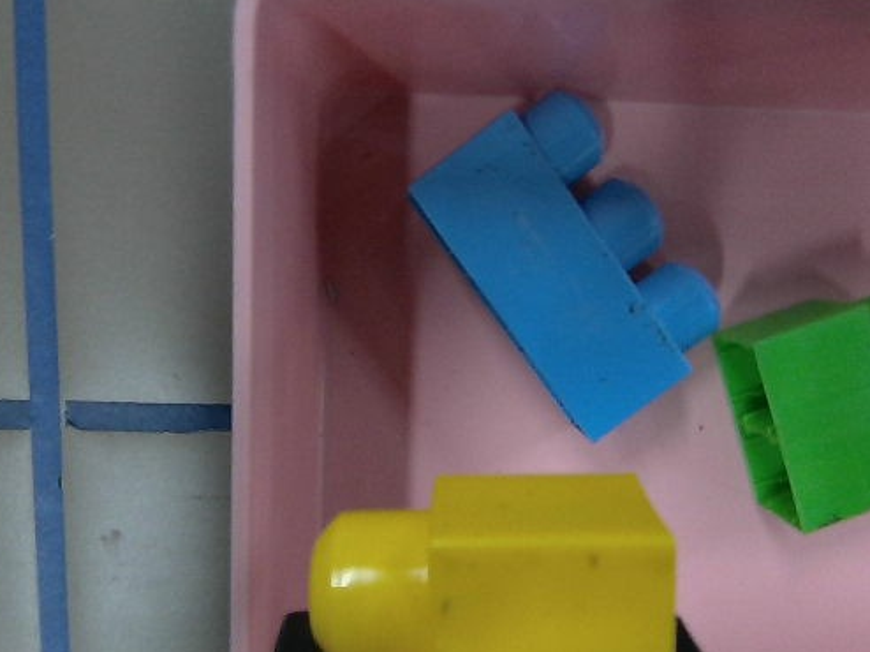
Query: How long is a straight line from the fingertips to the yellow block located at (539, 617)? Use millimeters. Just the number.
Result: 41
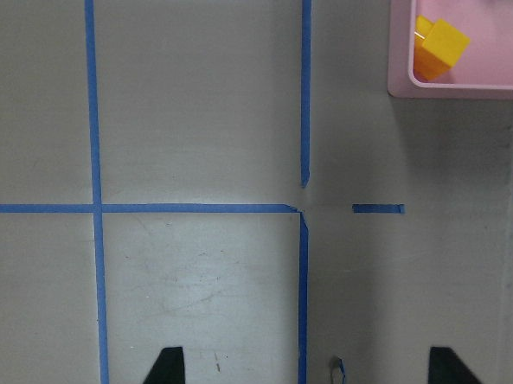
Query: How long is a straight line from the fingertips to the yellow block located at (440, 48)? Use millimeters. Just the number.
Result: 337
